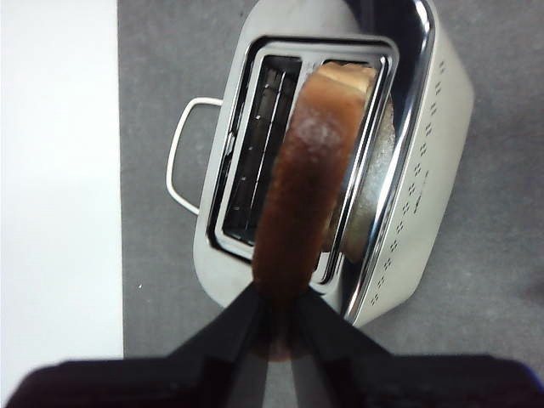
> What gripper opening do I need for the slice?
roughly 17 millimetres
> From end to end, how long is the slice?
roughly 66 millimetres
